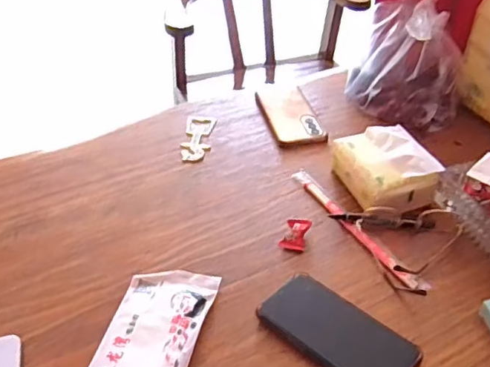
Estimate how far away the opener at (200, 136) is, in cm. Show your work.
Endpoints: (202, 116), (192, 163)
True size ~ 7.2 cm
Apparent size = sqrt((202 - 192)**2 + (163 - 116)**2) = 48 px
Focal length ~ 540 px
Depth = focal length * true size / apparent size = 540 * 7.2 / 48 = 81.0 cm
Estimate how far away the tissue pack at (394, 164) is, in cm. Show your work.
Endpoints: (331, 167), (444, 167)
True size ~ 15.1 cm
Apparent size = 444 - 331 = 113 px
Depth = focal length * true size / apparent size = 540 * 15.1 / 113 = 72.2 cm
